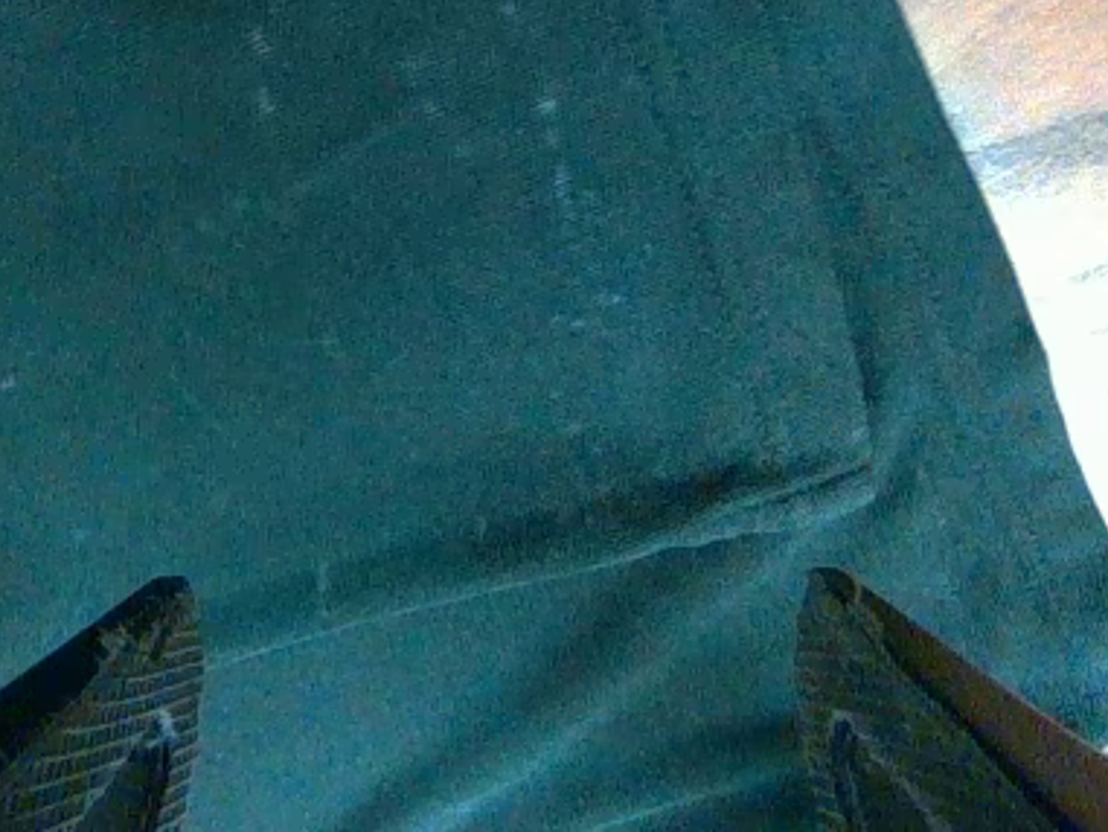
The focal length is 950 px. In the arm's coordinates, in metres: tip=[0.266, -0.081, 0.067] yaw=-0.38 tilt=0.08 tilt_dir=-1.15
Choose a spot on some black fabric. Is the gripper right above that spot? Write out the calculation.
Black fabric: pixel (298, 210)
Where the gripper would land: (468, 293)
Offset right in the image: about -0.028 m
Offset up in the image: about 0.016 m
Image right, in the arm's axes = (cos(yaw), sin(yaw)) = (cos(-0.38), sin(-0.38)) = (0.929, -0.371)
Image up, in the arm's axes = (-sin(yaw), cos(yaw)) = (0.371, 0.929)
Move = offset right * image right + offset up * image up = -0.028 * (0.929, -0.371) + 0.016 * (0.371, 0.929) = (-0.020, 0.025) m
New position = tip + move = (0.266, -0.081) + (-0.020, 0.025) = (0.246, -0.056) m
Length of the move = sqrt((-0.020)^2 + 0.025^2) = 0.032 m
Lined up (within 0.02 m)? 0.032 >= 0.02, so no
